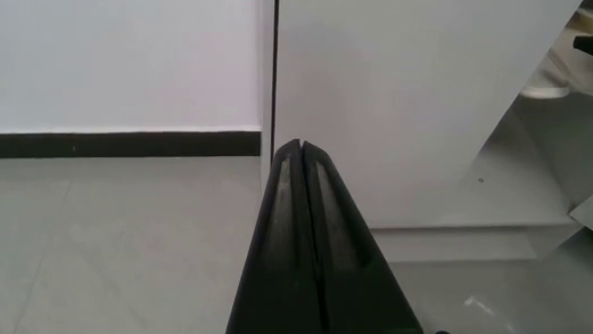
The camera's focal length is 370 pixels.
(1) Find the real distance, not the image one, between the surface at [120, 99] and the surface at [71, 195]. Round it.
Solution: 24 centimeters.
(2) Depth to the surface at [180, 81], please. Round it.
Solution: 70 centimeters.
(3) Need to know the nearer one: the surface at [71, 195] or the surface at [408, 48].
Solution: The surface at [408, 48].
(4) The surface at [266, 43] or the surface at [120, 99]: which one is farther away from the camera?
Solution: The surface at [120, 99].
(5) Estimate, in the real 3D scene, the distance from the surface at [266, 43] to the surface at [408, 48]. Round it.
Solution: 14 centimeters.
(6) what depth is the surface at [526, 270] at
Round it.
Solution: 79 centimeters.
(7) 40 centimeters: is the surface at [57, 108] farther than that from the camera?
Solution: Yes.
